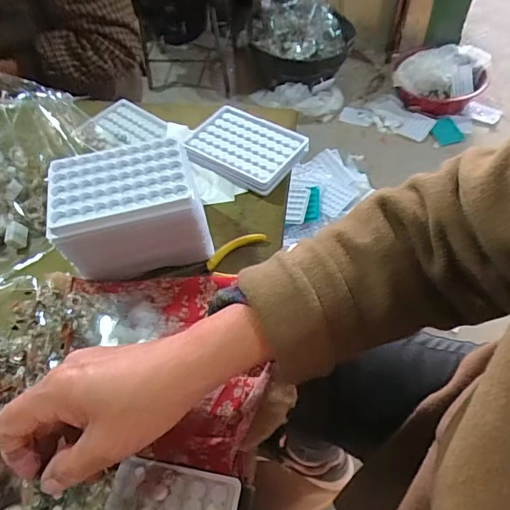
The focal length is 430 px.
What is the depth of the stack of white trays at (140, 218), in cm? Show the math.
Edges: (46, 237), (202, 203)
True span ≈ 15.5 cm
Span in pixels = √((202 − 46)² + (237 − 203)²) = 160 px
Distance from the camera = focal length × true span ÷ span in pixels = 430 × 15.5 ÷ 160 = 41.7 cm
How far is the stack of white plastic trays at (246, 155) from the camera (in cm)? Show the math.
Edges: (194, 130), (291, 170)
True span ≈ 12.8 cm
Span in pixels = √((291 − 194)² + (170 − 130)²) = 105 px
Distance from the camera = focal length × true span ÷ span in pixels = 430 × 12.8 ÷ 105 = 52.4 cm
